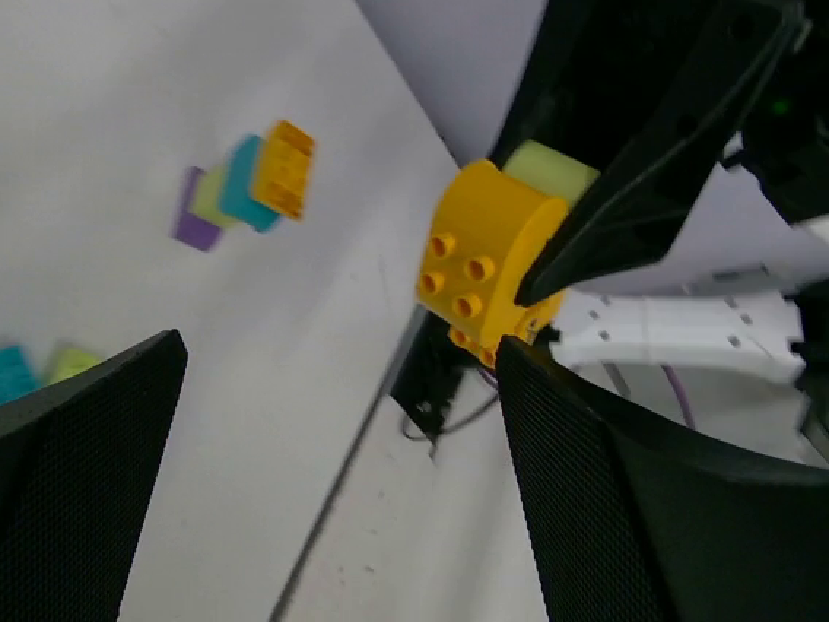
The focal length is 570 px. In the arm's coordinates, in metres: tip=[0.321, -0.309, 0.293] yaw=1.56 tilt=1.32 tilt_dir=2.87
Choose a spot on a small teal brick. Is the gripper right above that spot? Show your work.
Small teal brick: pixel (237, 202)
Where the gripper would land: (13, 406)
Offset right in the image ≈ 0.087 m
Offset up in the image ≈ 0.136 m
Image right, in the arm's axes = (cos(yaw), sin(yaw)) = (cos(1.56), sin(1.56)) = (0.011, 1.000)
Image up, in the arm's axes = (-sin(yaw), cos(yaw)) = (-1.000, 0.011)
Move = offset right × image right + offset up × image up = 0.087 × (0.011, 1.000) + 0.136 × (-1.000, 0.011) = (-0.135, 0.088) m
Goal = tip + move = (0.321, -0.309) + (-0.135, 0.088) = (0.186, -0.221) m
Distance to move = √((-0.135)² + 0.088²) = 0.161 m
Lined up (within 0.02 m)? 0.161 ≥ 0.02, so no
